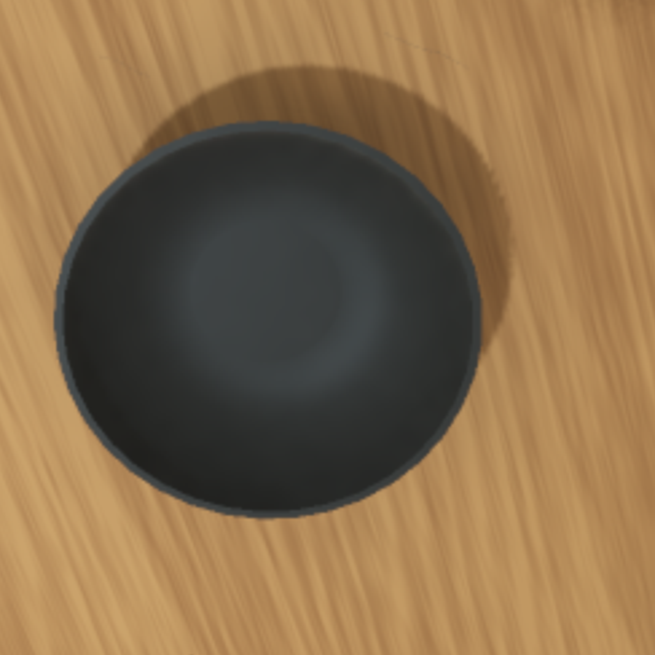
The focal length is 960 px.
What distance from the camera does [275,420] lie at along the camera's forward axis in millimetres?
361

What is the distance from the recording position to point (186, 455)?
348 mm

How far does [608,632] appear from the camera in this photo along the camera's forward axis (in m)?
0.416

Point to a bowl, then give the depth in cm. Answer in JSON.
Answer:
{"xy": [267, 320], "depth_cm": 35.2}

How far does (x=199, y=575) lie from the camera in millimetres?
397

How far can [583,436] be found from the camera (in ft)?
1.252

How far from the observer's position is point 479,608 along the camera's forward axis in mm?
409
